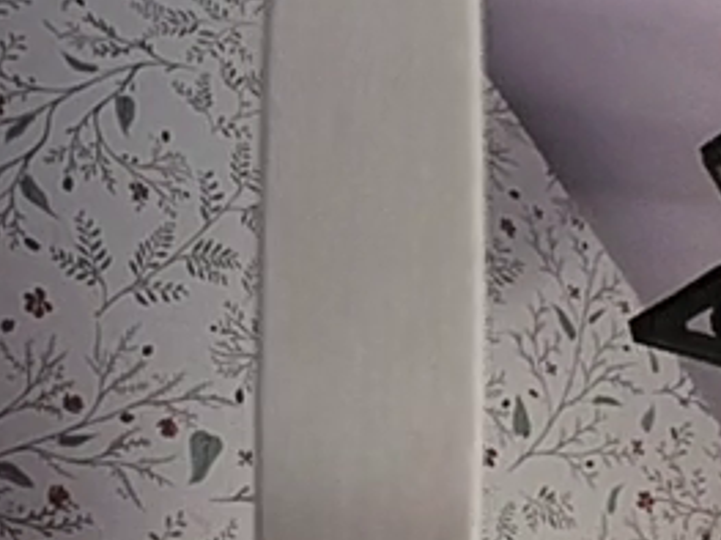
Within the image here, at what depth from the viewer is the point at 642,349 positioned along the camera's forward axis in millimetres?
785

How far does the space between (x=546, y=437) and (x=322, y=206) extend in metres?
0.632

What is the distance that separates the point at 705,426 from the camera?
2.580 feet

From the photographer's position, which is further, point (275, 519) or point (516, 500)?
point (516, 500)

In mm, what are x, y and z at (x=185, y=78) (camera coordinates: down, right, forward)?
(-134, -124, 639)

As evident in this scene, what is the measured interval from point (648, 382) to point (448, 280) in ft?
2.439

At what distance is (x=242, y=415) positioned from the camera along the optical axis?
1.792ft

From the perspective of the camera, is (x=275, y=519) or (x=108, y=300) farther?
(x=108, y=300)

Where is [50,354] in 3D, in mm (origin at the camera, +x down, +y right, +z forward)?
(49, -169, 494)

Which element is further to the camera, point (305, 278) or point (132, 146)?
point (132, 146)

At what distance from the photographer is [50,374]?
1.603ft

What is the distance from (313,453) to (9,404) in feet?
1.441

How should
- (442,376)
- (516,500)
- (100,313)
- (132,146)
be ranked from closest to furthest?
(442,376), (100,313), (132,146), (516,500)

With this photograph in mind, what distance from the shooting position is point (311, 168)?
0.073 metres

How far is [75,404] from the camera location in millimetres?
489

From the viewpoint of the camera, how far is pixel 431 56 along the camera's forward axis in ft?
0.238

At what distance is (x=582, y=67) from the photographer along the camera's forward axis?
84.0 centimetres

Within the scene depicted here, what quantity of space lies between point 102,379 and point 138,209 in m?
0.117

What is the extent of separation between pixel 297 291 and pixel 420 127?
1.6 cm

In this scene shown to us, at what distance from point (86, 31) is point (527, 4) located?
438mm

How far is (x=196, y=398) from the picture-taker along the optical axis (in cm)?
53.2

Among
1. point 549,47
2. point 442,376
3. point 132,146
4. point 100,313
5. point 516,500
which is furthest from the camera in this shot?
point 549,47

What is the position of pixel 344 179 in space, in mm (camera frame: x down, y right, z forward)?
(-7, -1, 72)
